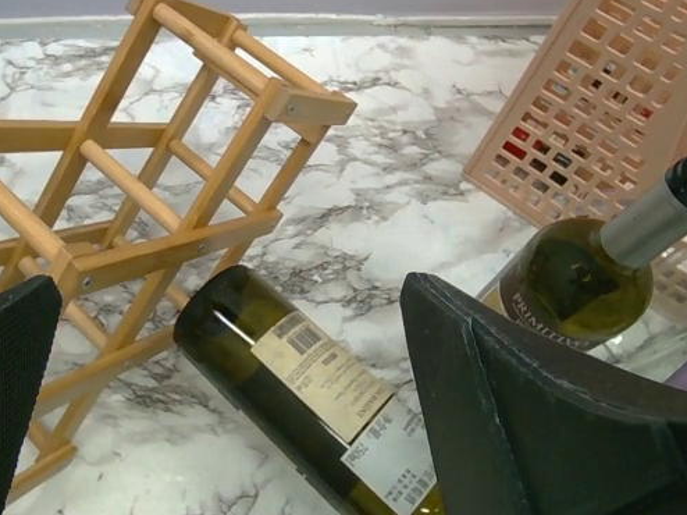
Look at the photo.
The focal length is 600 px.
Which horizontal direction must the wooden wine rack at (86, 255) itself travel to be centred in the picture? right
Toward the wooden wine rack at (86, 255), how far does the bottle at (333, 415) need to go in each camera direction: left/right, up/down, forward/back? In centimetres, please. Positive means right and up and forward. [-12.7, +9.4, -4.5]
